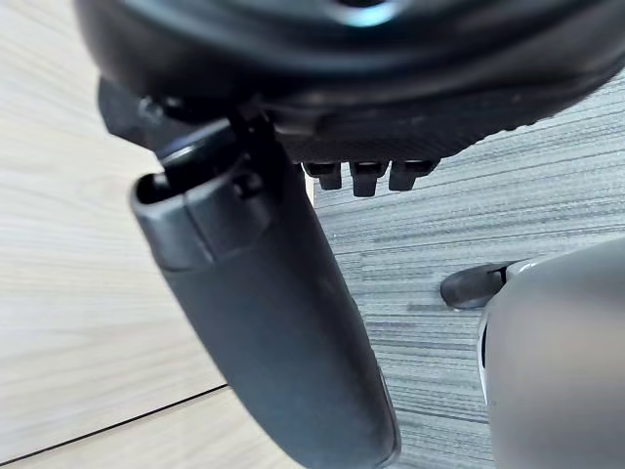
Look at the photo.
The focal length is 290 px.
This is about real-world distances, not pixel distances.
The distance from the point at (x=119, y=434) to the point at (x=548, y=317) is 0.375 m.
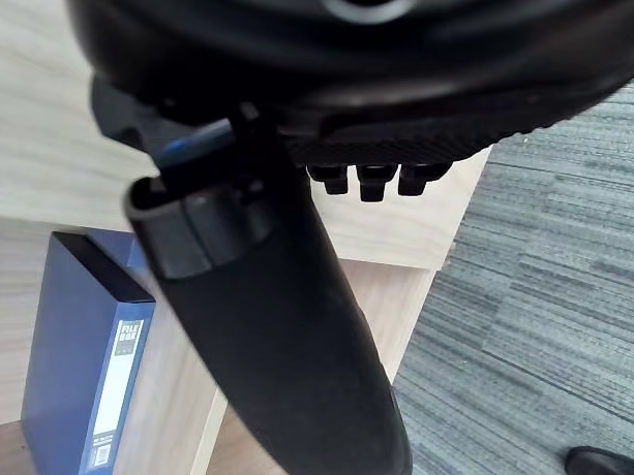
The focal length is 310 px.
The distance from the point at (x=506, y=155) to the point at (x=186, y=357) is 0.594 m.
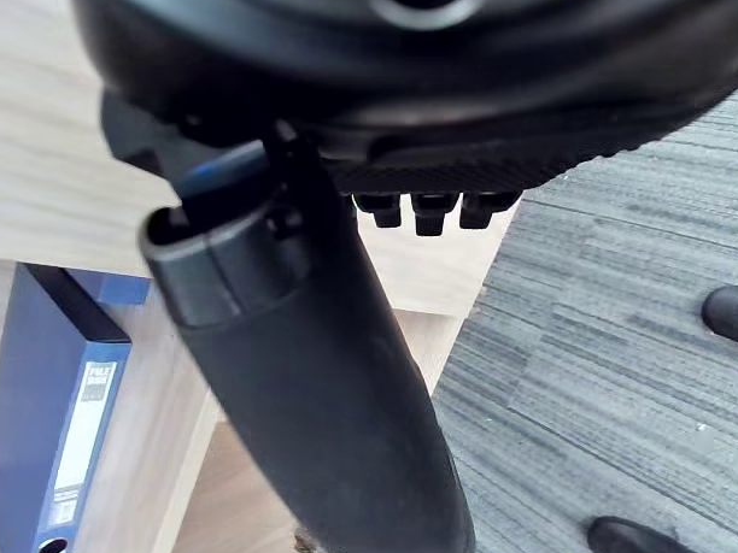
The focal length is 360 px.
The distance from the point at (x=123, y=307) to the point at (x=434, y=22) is 0.384 m.
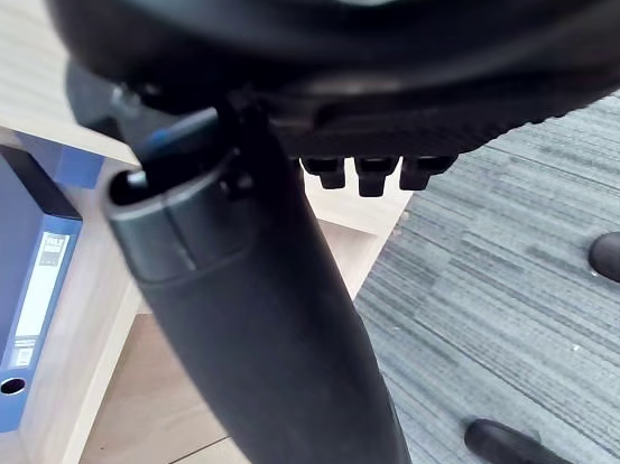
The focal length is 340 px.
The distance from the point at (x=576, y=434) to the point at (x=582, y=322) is 0.161 m.
